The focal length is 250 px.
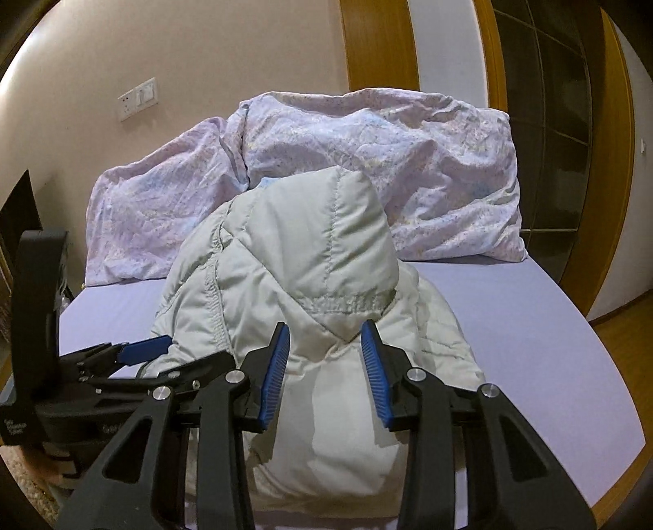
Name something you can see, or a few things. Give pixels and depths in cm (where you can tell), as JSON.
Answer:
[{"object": "crumpled quilt", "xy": [408, 163], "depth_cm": 38.9}, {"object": "wall", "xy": [123, 49]}, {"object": "hood", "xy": [318, 245], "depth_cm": 15.3}]

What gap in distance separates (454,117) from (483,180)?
0.141 metres

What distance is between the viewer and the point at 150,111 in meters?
0.476

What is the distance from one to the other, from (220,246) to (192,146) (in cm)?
41.7

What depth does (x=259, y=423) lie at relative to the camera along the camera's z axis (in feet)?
0.198

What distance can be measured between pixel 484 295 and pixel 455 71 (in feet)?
1.702

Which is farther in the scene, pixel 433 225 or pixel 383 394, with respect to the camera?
pixel 433 225

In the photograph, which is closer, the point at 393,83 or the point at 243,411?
the point at 243,411

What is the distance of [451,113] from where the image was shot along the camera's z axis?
39.0 cm

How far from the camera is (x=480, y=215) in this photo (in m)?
0.411

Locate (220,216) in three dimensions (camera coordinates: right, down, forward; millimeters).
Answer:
(-101, -46, 223)

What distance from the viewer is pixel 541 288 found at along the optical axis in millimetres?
343

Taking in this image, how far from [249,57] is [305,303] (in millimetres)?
611

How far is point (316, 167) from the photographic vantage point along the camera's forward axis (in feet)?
1.421

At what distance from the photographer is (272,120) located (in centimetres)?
43.8

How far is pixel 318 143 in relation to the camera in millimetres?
407

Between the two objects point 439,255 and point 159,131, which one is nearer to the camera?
point 439,255

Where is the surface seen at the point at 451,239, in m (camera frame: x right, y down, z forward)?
(0.233, -0.047, 0.423)
